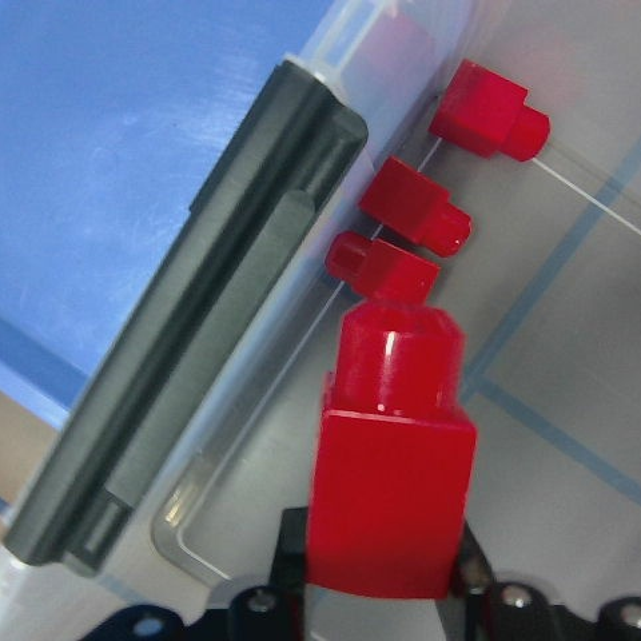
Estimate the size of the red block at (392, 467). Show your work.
Real size ≈ 5.9 cm
Edge pixels: (376, 596), (414, 306)
Size in pixels = √((414 − 376)² + (596 − 306)²) = 292 px
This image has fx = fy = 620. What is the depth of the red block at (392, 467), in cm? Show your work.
Depth = focal length × real size ÷ size in pixels = 620 × 5.9 ÷ 292 = 12.5 cm
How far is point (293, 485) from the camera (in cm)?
37.0
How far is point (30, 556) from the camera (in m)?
0.198
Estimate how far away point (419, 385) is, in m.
0.123
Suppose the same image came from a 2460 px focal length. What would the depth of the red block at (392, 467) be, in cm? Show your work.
Depth = focal length × real size ÷ size in pixels = 2460 × 5.9 ÷ 292 = 49.7 cm
